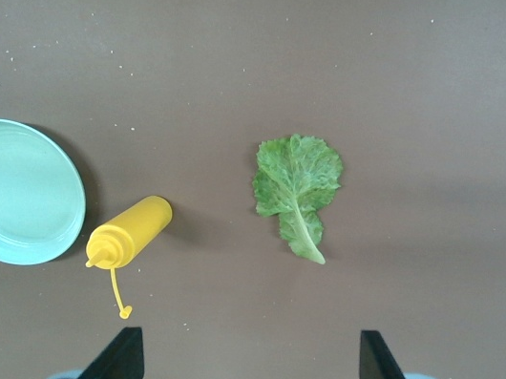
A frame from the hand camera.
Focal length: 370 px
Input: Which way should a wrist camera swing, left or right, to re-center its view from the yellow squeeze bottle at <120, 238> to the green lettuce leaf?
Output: Right.
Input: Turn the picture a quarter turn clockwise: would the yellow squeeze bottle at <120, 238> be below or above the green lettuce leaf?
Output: Above.
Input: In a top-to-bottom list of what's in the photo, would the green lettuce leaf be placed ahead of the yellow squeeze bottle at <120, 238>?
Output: Yes.
